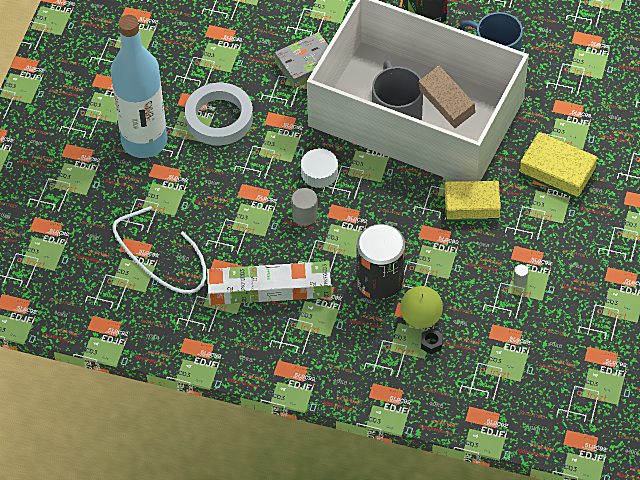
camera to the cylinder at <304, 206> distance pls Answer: 11.2 ft from the camera.
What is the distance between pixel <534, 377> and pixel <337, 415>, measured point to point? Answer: About 1.0 ft, straight-line.
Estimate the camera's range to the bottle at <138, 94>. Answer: Depth: 11.1 ft.
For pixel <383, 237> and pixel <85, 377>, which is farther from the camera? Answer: I'd go with pixel <85, 377>.
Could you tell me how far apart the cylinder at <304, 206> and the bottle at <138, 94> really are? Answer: Estimated: 1.0 ft.
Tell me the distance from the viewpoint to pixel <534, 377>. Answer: It's 10.8 ft away.
